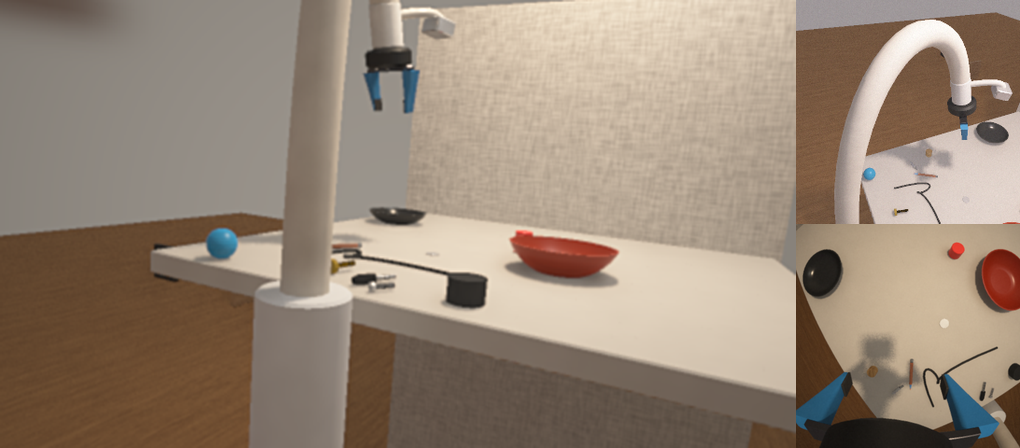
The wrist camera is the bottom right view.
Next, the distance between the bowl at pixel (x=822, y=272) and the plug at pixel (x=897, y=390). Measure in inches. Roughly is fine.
~15 inches
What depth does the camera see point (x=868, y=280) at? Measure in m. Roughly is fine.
I'd say 0.33 metres.
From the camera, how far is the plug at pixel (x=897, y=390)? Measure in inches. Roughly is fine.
14 inches, roughly.
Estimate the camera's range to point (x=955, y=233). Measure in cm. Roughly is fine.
30 centimetres or so.
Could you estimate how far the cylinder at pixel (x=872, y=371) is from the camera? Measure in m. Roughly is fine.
Approximately 0.34 metres.
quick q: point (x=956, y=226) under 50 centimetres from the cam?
Yes.
